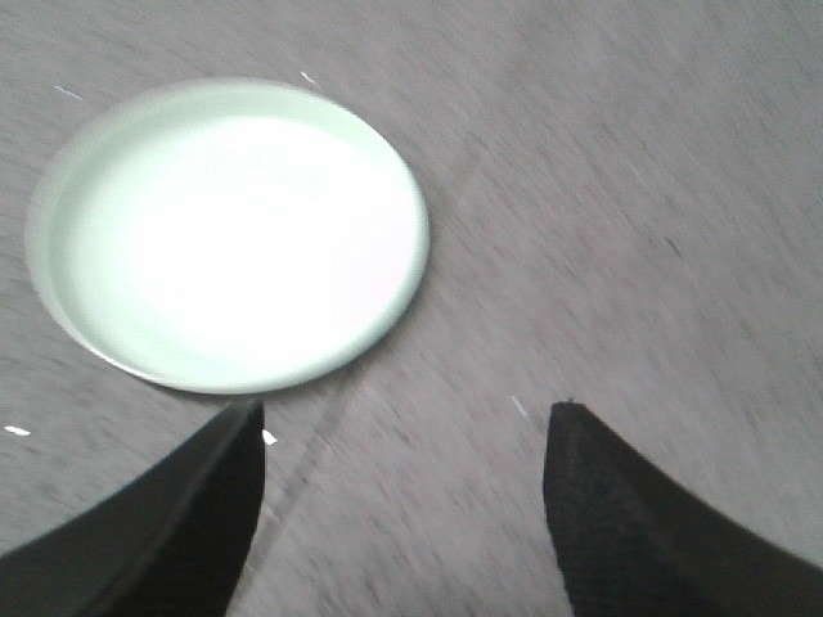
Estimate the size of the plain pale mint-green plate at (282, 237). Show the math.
Actual span ≈ 19.8 cm
Endpoints: (27, 237), (427, 237)
Span in pixels = 427 - 27 = 400 px
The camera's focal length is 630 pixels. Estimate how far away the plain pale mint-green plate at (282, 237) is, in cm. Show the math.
Depth = focal length · actual span / span in pixels = 630 · 19.8 / 400 = 31.2 cm
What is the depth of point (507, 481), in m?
0.27
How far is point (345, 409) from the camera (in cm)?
28.2
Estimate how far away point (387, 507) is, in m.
0.26
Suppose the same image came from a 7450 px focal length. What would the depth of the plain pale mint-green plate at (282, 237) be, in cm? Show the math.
Depth = focal length · actual span / span in pixels = 7450 · 19.8 / 400 = 368.8 cm
